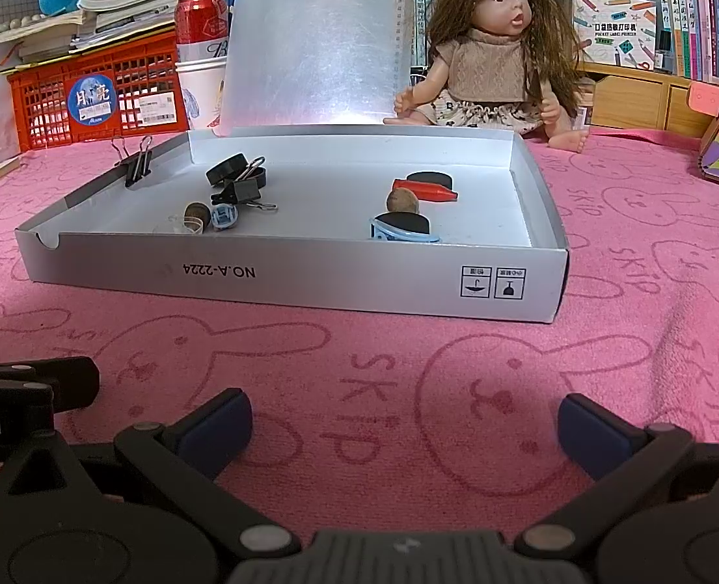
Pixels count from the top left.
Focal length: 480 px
Q: Let me know whether pixel column 482, row 168 is farther from the camera than 30 centimeters.
A: yes
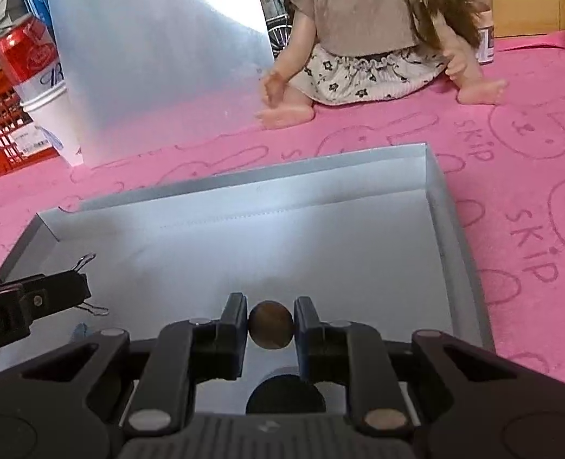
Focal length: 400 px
Q: Let me know whether pixel column 264, row 0 is farther from the camera than 18 centimeters.
A: yes
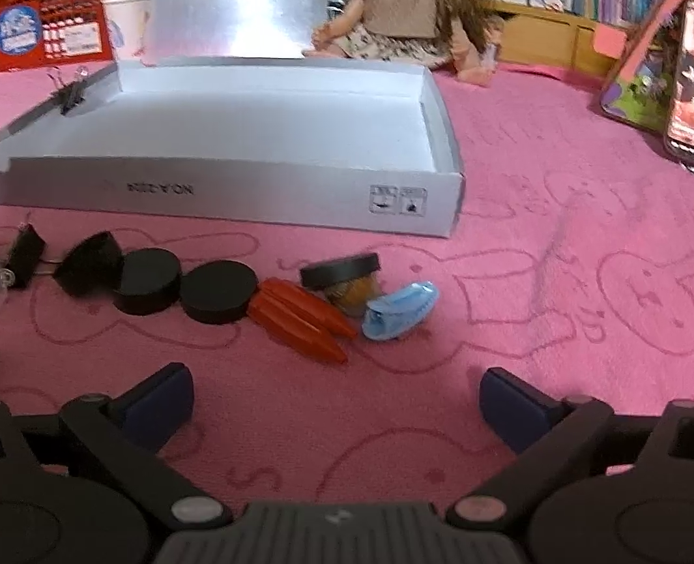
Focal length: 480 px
Q: Let me know whether pixel column 601, row 207 is farther from the camera than 60 centimeters.
A: no
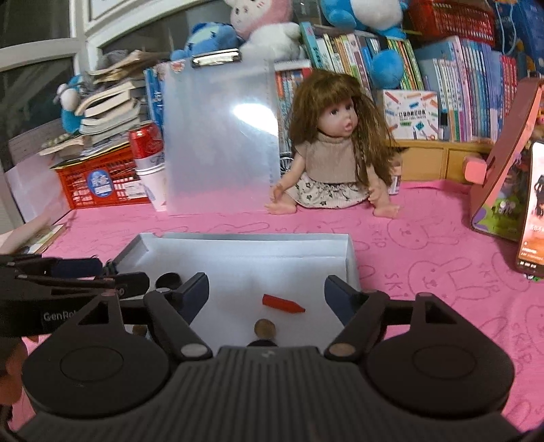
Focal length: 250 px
Q: Let me know whether pixel column 148, row 129 is farther from the camera than 80 centimeters.
A: no
